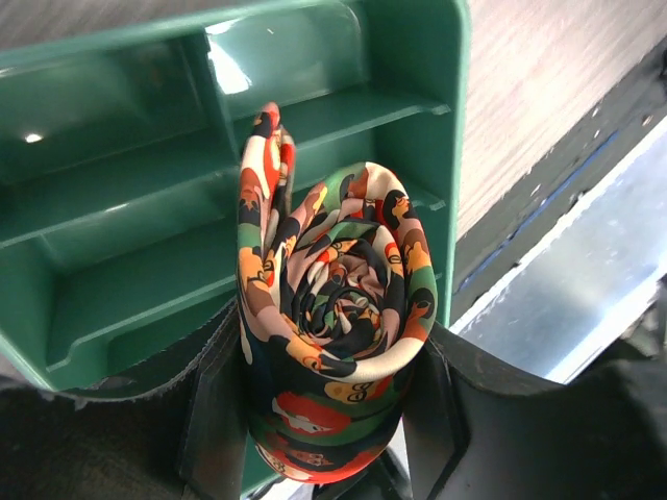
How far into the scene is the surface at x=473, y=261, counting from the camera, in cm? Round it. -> 44 centimetres
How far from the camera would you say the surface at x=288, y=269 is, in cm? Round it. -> 11 centimetres
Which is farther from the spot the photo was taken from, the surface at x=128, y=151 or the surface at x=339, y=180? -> the surface at x=128, y=151
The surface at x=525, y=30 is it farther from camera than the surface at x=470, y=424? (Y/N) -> Y
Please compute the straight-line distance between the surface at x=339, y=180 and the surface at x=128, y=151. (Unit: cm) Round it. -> 15 centimetres
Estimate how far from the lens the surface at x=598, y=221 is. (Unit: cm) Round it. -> 52 centimetres
